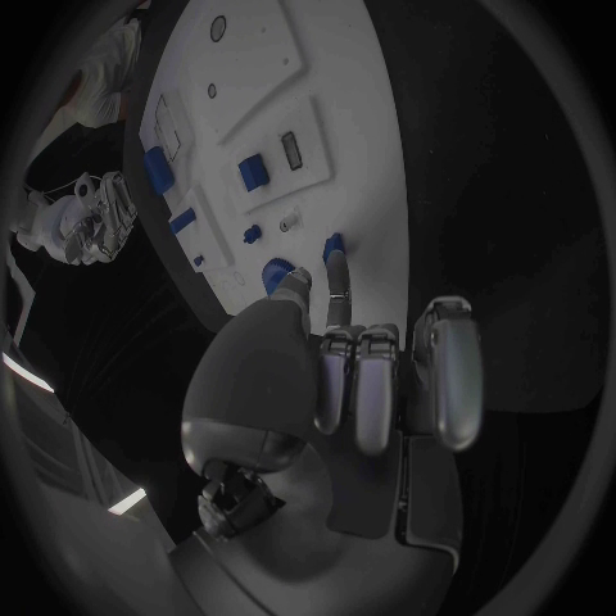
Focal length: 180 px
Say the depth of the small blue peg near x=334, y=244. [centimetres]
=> 13.6 centimetres
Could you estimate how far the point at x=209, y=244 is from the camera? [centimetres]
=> 22.3 centimetres
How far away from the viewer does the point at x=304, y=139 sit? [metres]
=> 0.100 metres
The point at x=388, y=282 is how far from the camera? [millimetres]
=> 146 millimetres
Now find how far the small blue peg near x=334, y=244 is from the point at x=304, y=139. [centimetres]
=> 6.9 centimetres
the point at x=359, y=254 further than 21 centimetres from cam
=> nope
